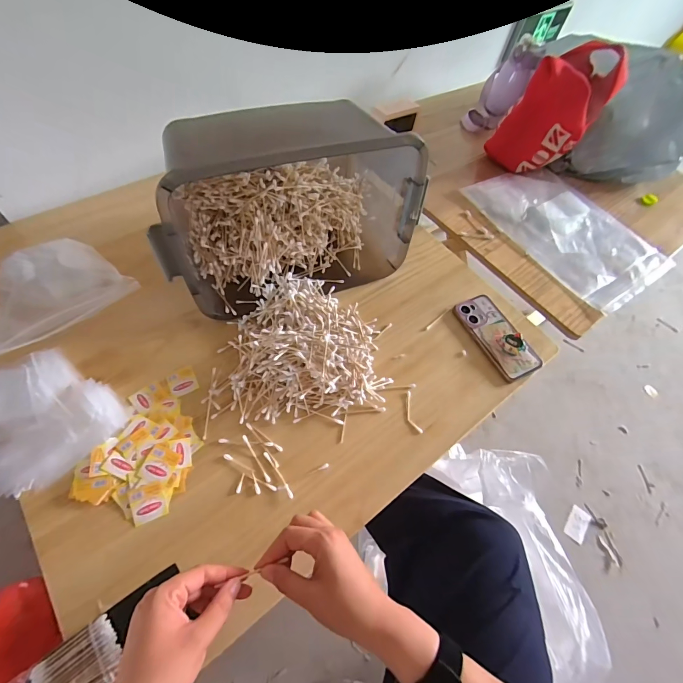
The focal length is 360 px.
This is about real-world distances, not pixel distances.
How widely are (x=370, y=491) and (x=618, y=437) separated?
112.7 cm

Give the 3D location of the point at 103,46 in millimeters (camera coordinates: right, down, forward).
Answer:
(-420, -522, 636)

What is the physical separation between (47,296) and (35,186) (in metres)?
0.282

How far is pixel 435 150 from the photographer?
3.425 feet

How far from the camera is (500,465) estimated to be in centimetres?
57.5

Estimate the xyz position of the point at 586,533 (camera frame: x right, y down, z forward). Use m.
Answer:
(0.687, 0.538, 1.009)

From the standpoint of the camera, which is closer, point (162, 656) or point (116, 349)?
point (162, 656)

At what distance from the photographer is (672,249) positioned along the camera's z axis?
832 millimetres

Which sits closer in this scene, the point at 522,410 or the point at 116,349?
the point at 116,349

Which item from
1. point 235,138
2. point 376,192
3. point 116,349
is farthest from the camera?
point 376,192

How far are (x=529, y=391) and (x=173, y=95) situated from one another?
1250 millimetres

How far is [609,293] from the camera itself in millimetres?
714

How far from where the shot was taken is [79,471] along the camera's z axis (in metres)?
0.455

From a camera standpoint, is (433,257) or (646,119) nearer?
(433,257)

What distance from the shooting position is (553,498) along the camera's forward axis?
3.425ft

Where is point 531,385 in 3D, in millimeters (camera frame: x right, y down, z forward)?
(622, 143, 1176)

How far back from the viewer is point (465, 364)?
0.597 meters

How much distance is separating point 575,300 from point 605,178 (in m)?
0.501

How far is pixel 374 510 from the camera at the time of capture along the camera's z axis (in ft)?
1.539

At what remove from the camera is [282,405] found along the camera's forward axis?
1.723 ft

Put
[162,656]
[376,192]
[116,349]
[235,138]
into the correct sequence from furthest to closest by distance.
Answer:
[376,192] > [116,349] > [235,138] > [162,656]

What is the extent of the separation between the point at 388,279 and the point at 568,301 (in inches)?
14.35

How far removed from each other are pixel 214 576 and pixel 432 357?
421mm
